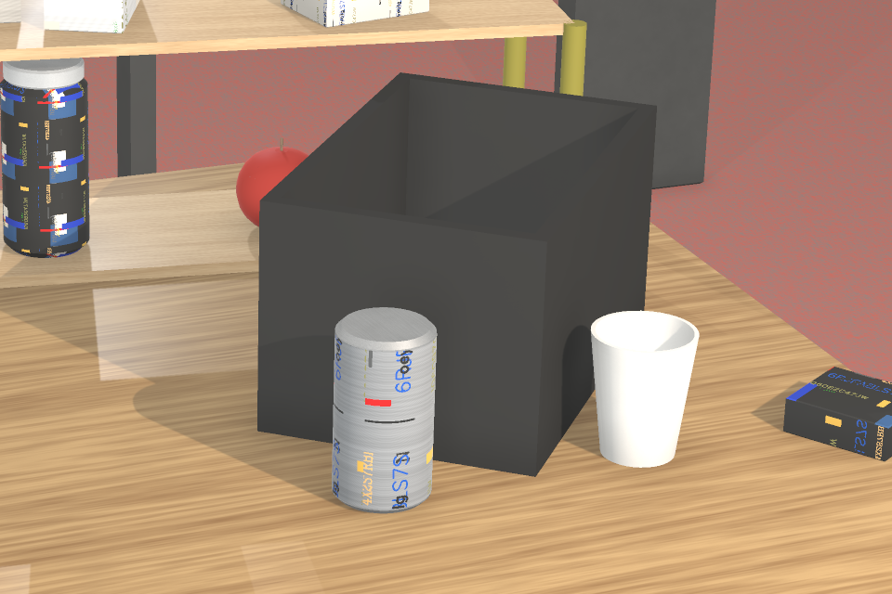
Work out whether the can at (384, 409) or the jar at (45, 156) is the more distant one. Between the can at (384, 409) and the jar at (45, 156), the more distant from the lens is the jar.
Which is farther out, the box at (844, 413) or the point at (161, 58)? Depth comparison of the box at (844, 413) and the point at (161, 58): the farther is the point at (161, 58).
Say how much deeper the point at (139, 255) sits than the cup at (641, 384). Give it in m. A rough figure will do. Seen from the camera, the point at (139, 255) lies further off than the cup at (641, 384) by about 0.3 meters.
The point at (670, 386) is how far from the camera, in m? A rough figure will do. The camera sees the point at (670, 386) at a depth of 2.0 meters.
Find the depth of the point at (608, 161). Give it in m. A rough figure will do. The point at (608, 161) sits 2.1 meters from the camera.
